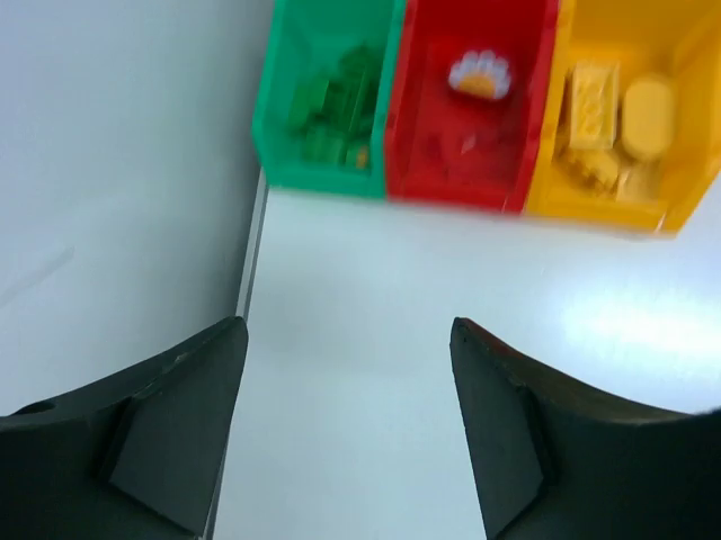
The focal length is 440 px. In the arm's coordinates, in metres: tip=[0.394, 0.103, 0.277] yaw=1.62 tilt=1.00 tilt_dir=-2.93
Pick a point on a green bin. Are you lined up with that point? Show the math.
Green bin: pixel (319, 39)
Spot straight below the gripper: (429, 320)
Offset right in the picture ≈ -0.106 m
Offset up in the picture ≈ 0.290 m
Picture right, in the arm's axes = (cos(yaw), sin(yaw)) = (cos(1.62), sin(1.62)) = (-0.049, 0.999)
Picture up, in the arm's axes = (-sin(yaw), cos(yaw)) = (-0.999, -0.049)
Move = offset right × picture right + offset up × picture up = -0.106 × (-0.049, 0.999) + 0.290 × (-0.999, -0.049) = (-0.285, -0.120) m
Goal = tip + move = (0.394, 0.103) + (-0.285, -0.120) = (0.109, -0.017) m
Distance to move = √((-0.285)² + (-0.120)²) = 0.309 m
Lined up (within 0.02 m)? 0.309 ≥ 0.02, so no
